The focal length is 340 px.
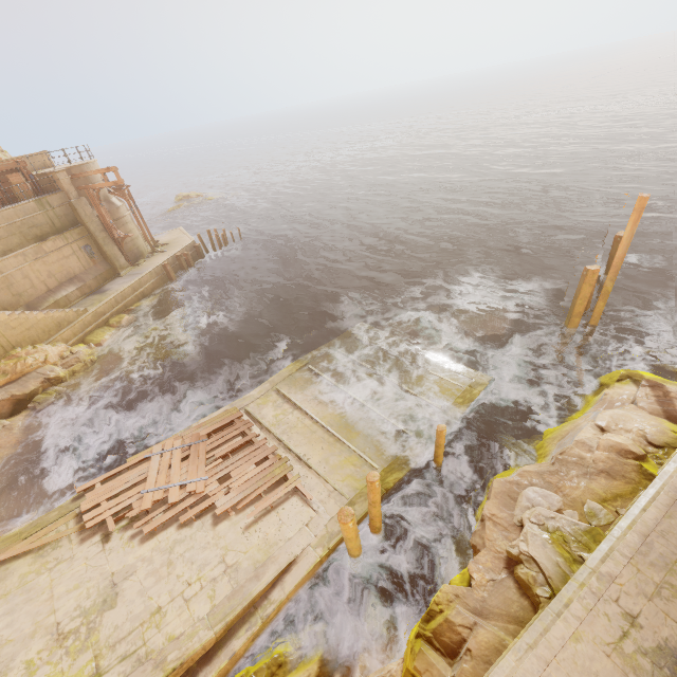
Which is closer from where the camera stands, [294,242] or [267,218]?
[294,242]

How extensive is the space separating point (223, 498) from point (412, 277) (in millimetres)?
17156

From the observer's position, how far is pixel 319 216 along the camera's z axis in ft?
122

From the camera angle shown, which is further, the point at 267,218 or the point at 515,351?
the point at 267,218

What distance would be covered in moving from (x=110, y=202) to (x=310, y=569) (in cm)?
2740

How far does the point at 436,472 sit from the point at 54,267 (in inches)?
964

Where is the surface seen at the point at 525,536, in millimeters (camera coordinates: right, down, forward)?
(3865, 4106, 7008)

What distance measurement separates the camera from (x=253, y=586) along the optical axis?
310 inches

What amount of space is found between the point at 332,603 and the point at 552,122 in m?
79.9

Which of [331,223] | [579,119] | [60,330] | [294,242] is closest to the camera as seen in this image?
[60,330]

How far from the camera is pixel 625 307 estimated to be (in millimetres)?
16203

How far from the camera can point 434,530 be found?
9594 mm

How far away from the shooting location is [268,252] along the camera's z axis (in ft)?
100

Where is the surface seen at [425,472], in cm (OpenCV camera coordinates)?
(286, 438, 1109)

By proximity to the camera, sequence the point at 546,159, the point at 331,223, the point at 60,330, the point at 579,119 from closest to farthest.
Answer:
the point at 60,330 → the point at 331,223 → the point at 546,159 → the point at 579,119

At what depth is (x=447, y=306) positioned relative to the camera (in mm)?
18297

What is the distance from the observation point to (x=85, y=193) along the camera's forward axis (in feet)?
75.1

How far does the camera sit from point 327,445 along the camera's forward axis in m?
11.3

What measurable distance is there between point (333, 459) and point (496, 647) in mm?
5906

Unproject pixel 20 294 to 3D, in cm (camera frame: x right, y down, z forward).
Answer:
(-1790, -247, 1906)

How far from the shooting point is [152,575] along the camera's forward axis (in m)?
8.15

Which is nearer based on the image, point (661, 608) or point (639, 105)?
point (661, 608)

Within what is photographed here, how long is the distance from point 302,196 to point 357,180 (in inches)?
342
